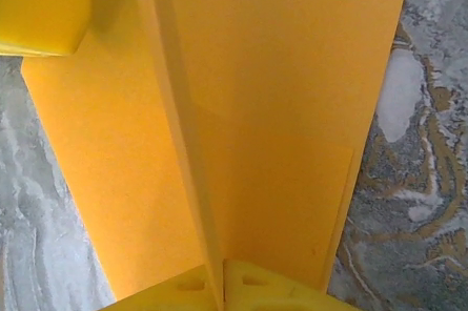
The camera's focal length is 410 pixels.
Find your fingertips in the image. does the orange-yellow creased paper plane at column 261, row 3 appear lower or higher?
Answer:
Higher
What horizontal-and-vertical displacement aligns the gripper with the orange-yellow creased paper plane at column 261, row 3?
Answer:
Right by 0.009 m, then up by 0.057 m
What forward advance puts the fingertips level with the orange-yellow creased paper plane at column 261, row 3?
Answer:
0.031 m
